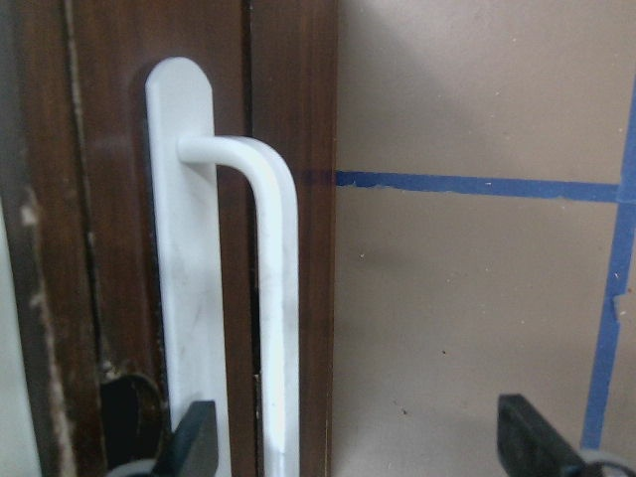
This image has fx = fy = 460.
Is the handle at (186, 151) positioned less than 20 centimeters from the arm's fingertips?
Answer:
yep
